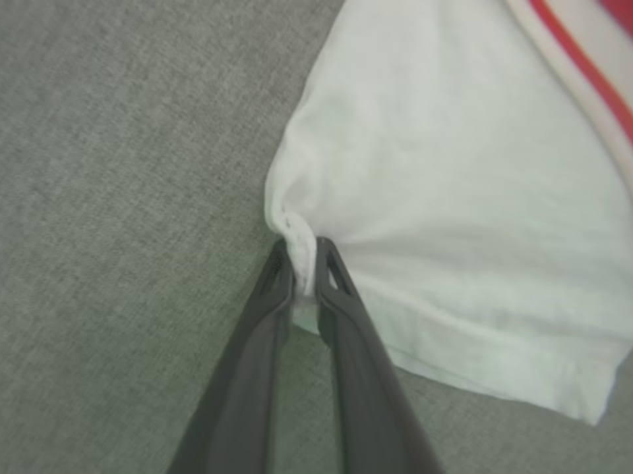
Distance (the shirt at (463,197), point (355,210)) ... 3.5 centimetres
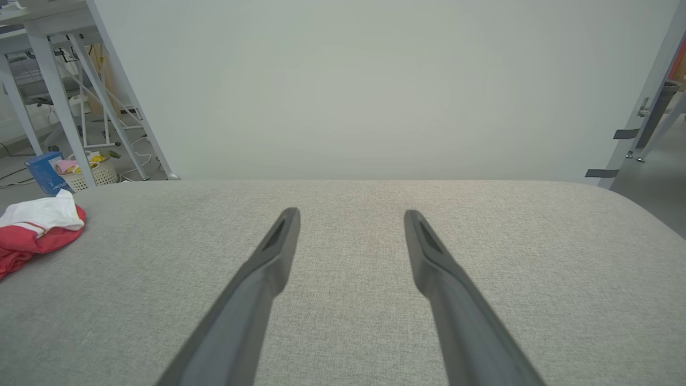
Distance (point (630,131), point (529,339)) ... 57.9 centimetres
